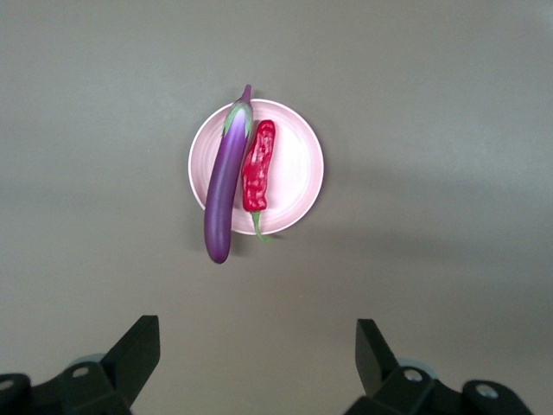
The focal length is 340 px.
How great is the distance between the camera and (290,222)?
1.665ft

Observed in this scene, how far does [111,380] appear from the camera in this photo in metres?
0.111

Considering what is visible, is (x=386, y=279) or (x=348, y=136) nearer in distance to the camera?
(x=348, y=136)

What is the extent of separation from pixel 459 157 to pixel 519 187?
0.356ft

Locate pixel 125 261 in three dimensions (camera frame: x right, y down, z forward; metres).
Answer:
(-0.253, 0.083, 0.550)

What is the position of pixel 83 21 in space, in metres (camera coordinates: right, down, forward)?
(-0.283, -0.274, 0.479)

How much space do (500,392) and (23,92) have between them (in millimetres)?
644

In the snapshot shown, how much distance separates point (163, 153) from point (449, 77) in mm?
442

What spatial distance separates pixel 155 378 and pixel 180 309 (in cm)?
14.5

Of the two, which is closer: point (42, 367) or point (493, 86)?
point (493, 86)

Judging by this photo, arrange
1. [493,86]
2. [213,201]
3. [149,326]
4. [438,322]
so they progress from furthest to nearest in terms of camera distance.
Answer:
[438,322] > [493,86] > [213,201] > [149,326]

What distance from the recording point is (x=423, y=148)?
508 millimetres

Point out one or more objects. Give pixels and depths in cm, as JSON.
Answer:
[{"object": "red chili", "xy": [257, 166], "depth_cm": 47.3}, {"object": "purple eggplant", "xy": [225, 181], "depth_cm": 45.7}, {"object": "pink plate", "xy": [298, 164], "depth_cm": 51.0}]

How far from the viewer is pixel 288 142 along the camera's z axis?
50.4cm

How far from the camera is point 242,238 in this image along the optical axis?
54.0 centimetres

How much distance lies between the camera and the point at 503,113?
496mm

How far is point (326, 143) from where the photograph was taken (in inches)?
20.03

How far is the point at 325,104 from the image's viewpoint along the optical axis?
0.498 metres
